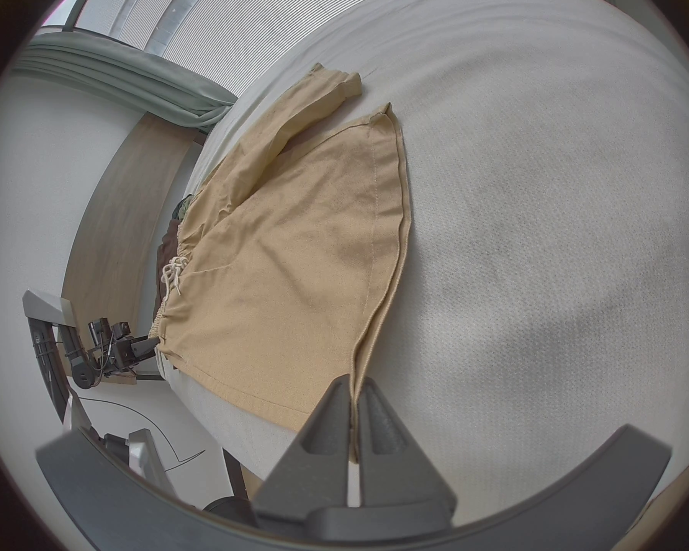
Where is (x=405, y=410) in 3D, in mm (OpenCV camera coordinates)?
(35, 78, 98)

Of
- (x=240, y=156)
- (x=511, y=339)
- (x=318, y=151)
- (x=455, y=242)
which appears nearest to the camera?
(x=511, y=339)

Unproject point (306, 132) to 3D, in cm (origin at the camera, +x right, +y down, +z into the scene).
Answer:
(-4.6, -17.0, 20.4)

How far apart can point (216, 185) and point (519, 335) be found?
45.8 cm

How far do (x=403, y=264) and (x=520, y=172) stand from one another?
3.49 inches

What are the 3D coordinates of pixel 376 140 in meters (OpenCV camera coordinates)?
(0.025, -0.107, 0.138)

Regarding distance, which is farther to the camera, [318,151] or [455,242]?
[318,151]

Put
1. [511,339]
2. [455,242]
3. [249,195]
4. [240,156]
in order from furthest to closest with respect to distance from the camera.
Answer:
[240,156] > [249,195] > [455,242] > [511,339]

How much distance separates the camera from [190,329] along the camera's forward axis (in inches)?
10.71

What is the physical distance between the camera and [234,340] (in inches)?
7.76

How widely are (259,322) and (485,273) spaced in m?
0.181

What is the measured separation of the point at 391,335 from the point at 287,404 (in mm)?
101

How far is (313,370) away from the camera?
0.426 feet

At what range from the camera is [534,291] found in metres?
0.072

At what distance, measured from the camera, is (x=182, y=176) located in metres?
0.889

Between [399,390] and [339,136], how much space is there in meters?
0.208

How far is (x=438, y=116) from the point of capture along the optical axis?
0.114m

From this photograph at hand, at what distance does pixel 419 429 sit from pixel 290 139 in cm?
31.0

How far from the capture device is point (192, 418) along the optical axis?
0.955 feet

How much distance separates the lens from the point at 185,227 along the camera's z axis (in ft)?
1.131

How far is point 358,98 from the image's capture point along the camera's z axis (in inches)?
6.68
